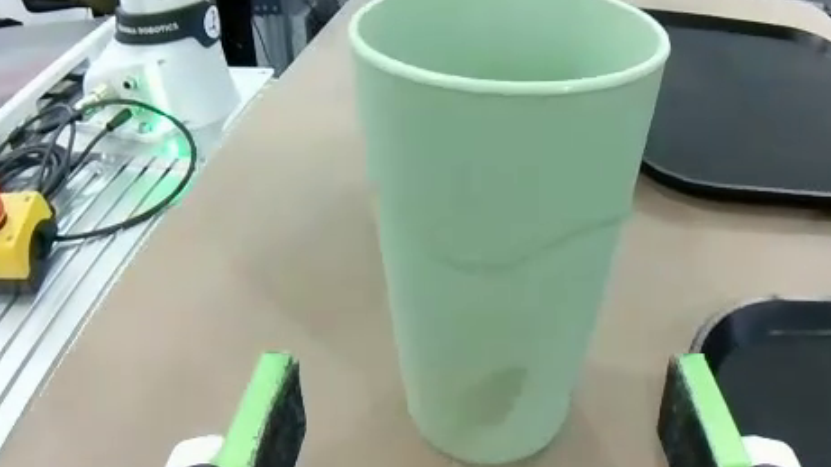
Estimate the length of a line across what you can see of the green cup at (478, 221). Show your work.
Actual size ≈ 7.1 cm
Edge pixels: (379, 231), (630, 207)
Apparent size = sqrt((630 - 379)^2 + (231 - 207)^2) = 252 px
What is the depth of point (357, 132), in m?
0.446
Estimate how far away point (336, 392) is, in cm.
25.8
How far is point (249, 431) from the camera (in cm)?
10.0
